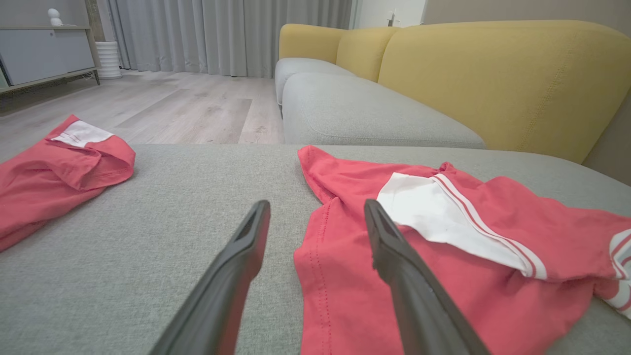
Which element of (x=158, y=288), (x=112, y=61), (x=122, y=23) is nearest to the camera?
(x=158, y=288)

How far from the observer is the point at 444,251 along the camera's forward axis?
0.19 meters

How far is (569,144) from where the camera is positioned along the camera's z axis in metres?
0.66

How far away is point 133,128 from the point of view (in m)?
1.39

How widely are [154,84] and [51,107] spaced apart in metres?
1.05

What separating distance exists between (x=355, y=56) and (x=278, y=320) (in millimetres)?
2211

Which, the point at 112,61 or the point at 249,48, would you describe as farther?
the point at 249,48

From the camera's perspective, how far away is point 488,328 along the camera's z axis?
0.503ft

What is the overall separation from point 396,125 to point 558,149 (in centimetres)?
47.8

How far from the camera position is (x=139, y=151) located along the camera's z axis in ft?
1.14

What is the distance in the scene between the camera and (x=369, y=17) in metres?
2.53

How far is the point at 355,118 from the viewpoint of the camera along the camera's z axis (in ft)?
2.19

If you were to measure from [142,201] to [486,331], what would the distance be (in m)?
0.31

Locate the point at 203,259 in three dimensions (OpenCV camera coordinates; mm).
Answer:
(-88, 55, 187)

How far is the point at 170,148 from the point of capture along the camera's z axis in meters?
0.37

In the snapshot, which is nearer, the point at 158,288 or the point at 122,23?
the point at 158,288

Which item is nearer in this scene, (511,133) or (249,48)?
(511,133)

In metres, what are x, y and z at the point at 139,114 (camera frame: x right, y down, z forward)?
(-1.195, -0.503, 1.598)

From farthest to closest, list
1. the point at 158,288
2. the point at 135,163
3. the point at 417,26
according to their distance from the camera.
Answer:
the point at 417,26, the point at 135,163, the point at 158,288

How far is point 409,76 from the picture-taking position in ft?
4.00

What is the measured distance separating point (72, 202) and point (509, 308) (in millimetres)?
377

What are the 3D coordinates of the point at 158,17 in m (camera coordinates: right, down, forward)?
(-1.931, -2.114, 2.848)

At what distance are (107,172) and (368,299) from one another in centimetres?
30.1
